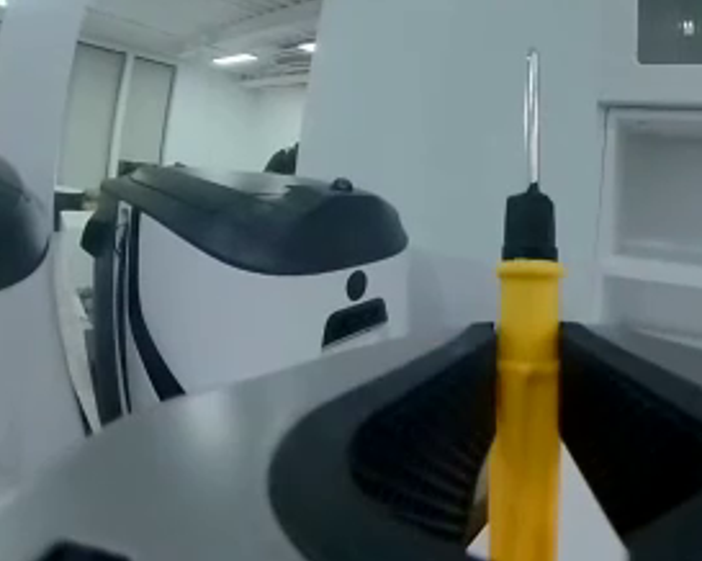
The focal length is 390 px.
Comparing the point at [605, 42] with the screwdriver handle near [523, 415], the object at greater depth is the point at [605, 42].
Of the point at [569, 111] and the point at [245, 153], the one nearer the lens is the point at [569, 111].
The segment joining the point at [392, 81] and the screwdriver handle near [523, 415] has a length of 46.7 in.
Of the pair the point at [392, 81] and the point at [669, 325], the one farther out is the point at [392, 81].
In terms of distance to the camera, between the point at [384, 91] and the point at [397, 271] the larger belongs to the point at [384, 91].
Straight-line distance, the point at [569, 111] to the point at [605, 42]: 12.2 in.
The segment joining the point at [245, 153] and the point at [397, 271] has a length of 241.6 in.
